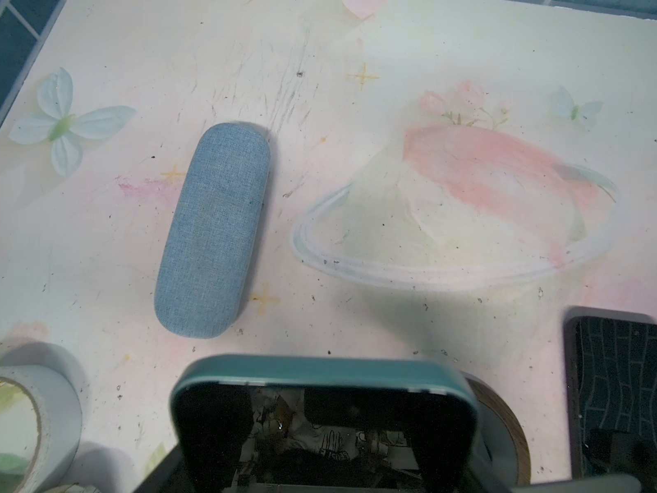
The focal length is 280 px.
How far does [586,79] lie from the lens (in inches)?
11.08

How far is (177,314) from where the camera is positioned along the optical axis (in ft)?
0.606

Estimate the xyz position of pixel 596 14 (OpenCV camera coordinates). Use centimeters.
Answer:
(26.4, -21.3, 30.5)

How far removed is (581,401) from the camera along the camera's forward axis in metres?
0.192

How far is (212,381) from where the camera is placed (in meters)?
0.058

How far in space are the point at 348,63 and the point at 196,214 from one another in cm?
20.5

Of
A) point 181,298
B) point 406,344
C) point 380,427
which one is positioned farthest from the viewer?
point 406,344

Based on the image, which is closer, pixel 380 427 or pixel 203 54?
pixel 380 427

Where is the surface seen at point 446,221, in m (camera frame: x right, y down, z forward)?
(0.098, -0.018, 0.238)

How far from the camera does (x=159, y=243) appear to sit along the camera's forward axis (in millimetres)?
231

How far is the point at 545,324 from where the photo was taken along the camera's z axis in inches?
8.40

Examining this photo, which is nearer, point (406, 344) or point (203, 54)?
point (406, 344)

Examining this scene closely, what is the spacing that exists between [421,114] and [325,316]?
0.195 meters

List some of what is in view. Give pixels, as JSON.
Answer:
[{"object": "teal-rimmed black-screened phone", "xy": [318, 375]}]

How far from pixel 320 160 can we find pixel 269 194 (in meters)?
0.054

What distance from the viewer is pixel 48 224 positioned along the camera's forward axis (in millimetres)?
235

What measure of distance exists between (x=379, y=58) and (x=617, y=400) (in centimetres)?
32.6

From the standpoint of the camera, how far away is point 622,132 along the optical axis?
264mm
